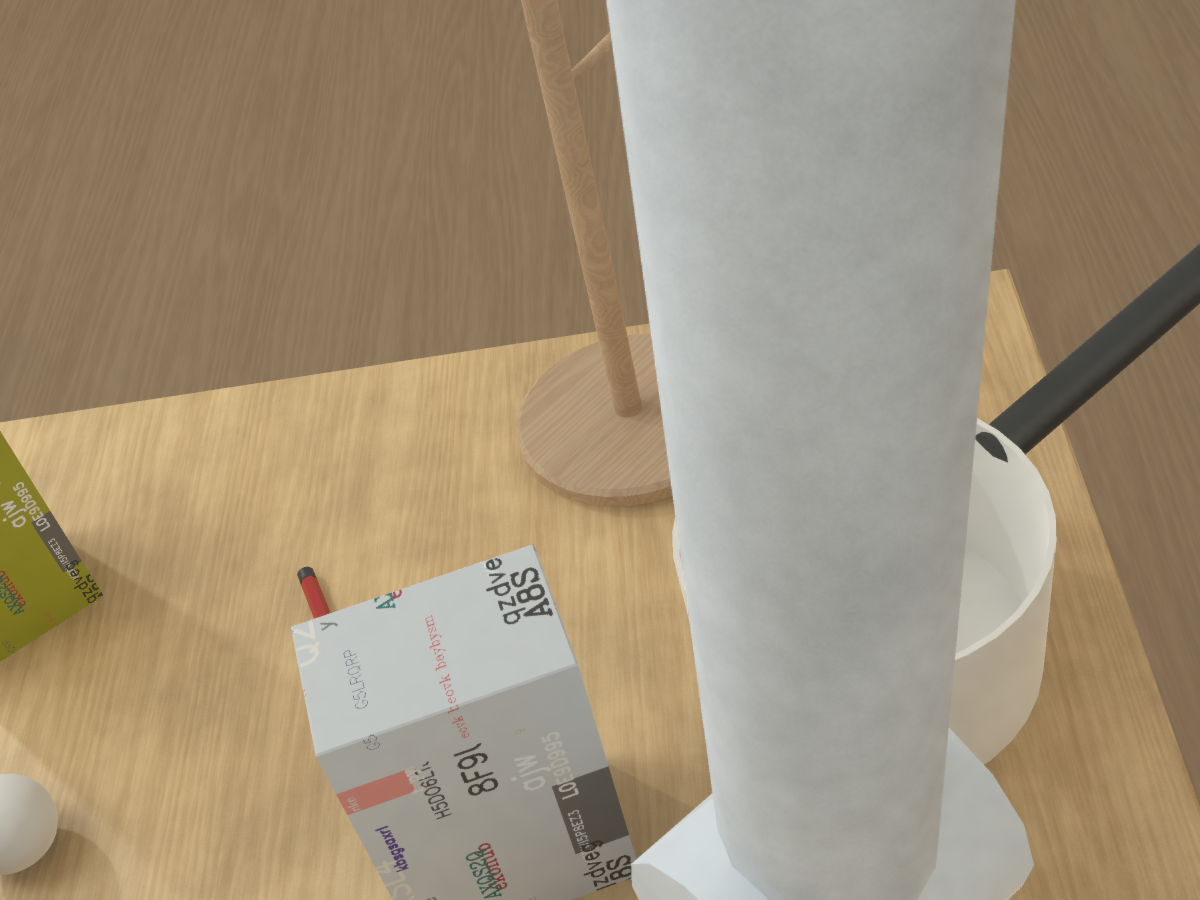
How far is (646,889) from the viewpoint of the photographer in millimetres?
572

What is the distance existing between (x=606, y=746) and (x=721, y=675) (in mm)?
325

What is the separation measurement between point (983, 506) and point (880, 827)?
0.32m

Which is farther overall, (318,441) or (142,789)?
(318,441)

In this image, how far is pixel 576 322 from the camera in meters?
1.98

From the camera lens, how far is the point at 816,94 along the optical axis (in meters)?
0.27

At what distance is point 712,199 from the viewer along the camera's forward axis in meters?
0.29

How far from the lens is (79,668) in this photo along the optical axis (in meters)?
0.84

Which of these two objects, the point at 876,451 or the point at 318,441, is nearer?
the point at 876,451

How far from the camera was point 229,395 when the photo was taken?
3.219 ft

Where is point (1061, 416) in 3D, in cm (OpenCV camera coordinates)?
(21.6, -1.6, 72.3)

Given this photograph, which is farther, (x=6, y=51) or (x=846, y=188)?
(x=6, y=51)

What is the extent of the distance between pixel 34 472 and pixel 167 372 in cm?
111.5

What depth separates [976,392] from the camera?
0.35m

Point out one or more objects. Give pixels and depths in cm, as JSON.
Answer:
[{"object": "box", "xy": [465, 738], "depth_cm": 59.3}]

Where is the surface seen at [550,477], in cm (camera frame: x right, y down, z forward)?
(-2.8, 1.5, 86.3)

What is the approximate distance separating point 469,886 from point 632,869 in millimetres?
116

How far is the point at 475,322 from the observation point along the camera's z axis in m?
2.01
